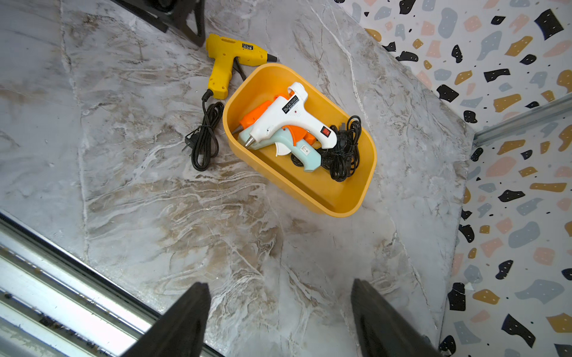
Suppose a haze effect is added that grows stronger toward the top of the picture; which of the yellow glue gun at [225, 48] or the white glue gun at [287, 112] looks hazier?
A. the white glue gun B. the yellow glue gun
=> B
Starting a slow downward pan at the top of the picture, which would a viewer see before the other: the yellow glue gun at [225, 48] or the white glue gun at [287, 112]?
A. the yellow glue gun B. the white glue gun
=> A
